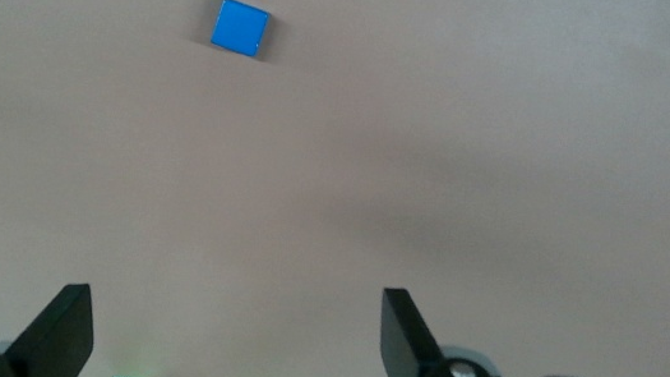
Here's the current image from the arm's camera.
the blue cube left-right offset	left by 2.2 centimetres
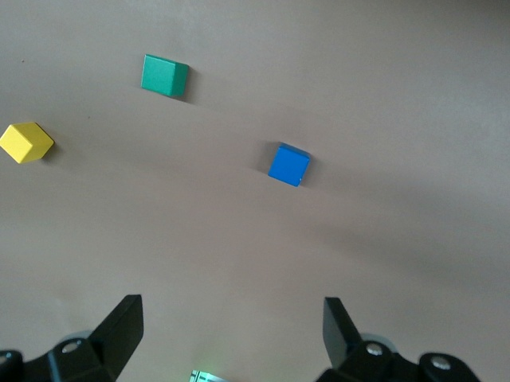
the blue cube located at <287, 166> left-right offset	right by 6.0 centimetres
